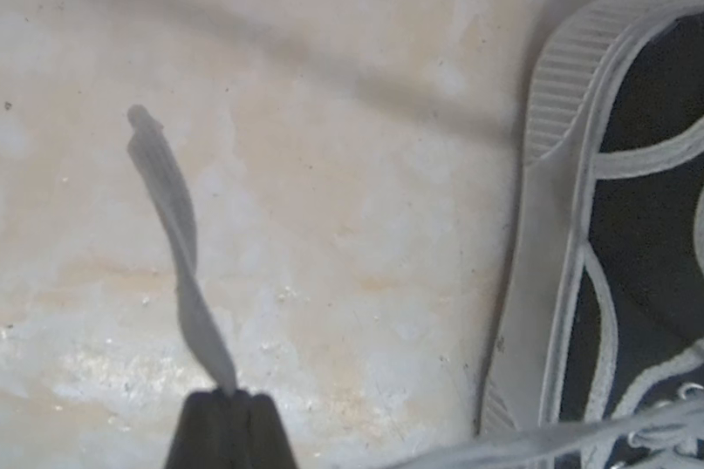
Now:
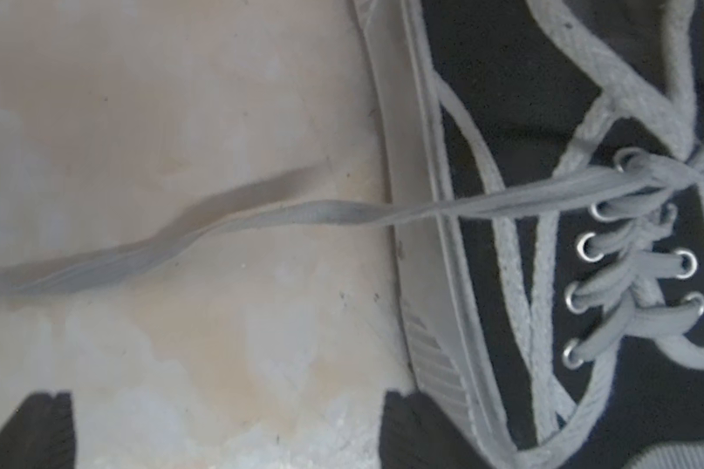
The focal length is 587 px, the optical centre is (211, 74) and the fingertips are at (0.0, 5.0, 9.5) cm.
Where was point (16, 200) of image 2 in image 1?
[228, 227]
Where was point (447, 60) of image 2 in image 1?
[603, 241]
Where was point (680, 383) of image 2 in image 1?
out of view
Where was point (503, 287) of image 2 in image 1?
[586, 413]
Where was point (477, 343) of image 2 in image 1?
[549, 442]
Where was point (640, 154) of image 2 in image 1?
out of view
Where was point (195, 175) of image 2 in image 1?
[360, 242]
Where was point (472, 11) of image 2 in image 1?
[642, 220]
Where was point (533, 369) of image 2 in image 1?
out of view
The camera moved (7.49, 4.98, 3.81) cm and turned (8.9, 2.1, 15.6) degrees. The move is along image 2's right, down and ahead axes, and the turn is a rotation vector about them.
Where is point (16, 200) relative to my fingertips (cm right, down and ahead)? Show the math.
Same point in image 1: (228, 227)
Lens distortion: small
Corrected for the turn = (228, 227) rotated by (-8.9, -2.1, -15.6) degrees = (262, 320)
Disparity in x = 262 - 16 = 246 px
Pixels from centre = 262 - 211 = 51 px
Depth = (focal length * move right - pixels from centre * move ahead) / disparity = (587 * 7.49 - 51 * 3.81) / 246 = (4396.63 - 194.31) / 246 = 4202.32 / 246 = 17.1 cm
Right of the camera ≈ -5.7 cm
Down from the camera ≈ 3.4 cm
Offset = (right, down, depth) - fingertips = (-5.7, 3.4, 17.1) - (0.0, 5.0, 9.5) = (-5.7, -1.6, 7.6) cm
Between the fingers? no
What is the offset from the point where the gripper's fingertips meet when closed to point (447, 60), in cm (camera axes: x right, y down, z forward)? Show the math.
Same point in image 1: (603, 241)
Lens distortion: small
Corrected for the turn = (603, 241) rotated by (-8.9, -2.1, -15.6) degrees = (632, 224)
Disparity in x = 632 - 447 = 185 px
Pixels from centre = 632 - 211 = 421 px
Depth = (focal length * move right - pixels from centre * move ahead) / disparity = (587 * 7.49 - 421 * 3.81) / 185 = (4396.63 - 1604.01) / 185 = 2792.62 / 185 = 15.1 cm
Right of the camera = (x - centre x) * depth / focal length = (447 - 211) * 15.1 / 587 = 6.1 cm
Down from the camera = (y - centre y) * depth / focal length = (60 - 74) * 15.1 / 587 = -0.4 cm
Offset = (right, down, depth) - fingertips = (6.1, -0.4, 15.1) - (0.0, 5.0, 9.5) = (6.1, -5.4, 5.6) cm
Between the fingers? no
